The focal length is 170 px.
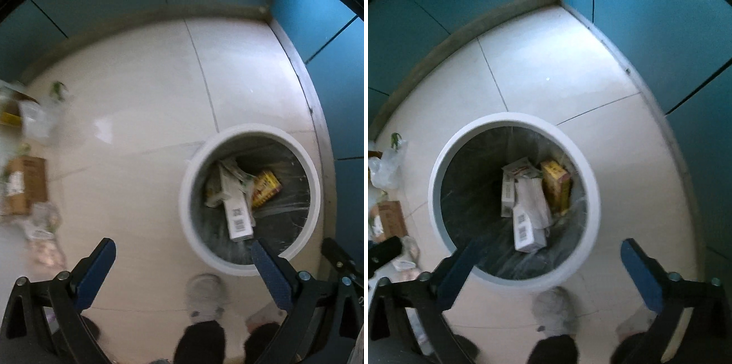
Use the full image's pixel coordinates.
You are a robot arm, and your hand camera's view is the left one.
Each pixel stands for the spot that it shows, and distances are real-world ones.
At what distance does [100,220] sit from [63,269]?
0.320 meters

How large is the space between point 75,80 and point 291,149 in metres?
0.766

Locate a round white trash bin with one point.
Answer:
[185, 201]

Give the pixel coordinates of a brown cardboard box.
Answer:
[24,185]

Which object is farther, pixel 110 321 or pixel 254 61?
pixel 110 321

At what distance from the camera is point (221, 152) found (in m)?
0.316

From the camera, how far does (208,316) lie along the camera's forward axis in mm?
423

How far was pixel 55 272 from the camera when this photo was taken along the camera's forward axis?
0.493 meters

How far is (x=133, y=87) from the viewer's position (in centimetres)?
50.0

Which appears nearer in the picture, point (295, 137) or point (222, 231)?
point (222, 231)

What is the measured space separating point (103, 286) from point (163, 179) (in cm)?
49.7

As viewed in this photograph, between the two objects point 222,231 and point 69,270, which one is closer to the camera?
point 222,231

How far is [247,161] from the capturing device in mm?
377

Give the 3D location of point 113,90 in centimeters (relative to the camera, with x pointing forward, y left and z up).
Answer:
(50.4, 23.8, 32.4)

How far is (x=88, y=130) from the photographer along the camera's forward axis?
1.682 feet

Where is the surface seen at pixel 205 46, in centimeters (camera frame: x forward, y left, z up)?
(48.1, -8.6, 50.3)

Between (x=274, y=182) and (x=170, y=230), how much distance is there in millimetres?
335

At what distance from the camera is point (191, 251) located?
51.3 centimetres

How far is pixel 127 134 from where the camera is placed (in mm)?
508
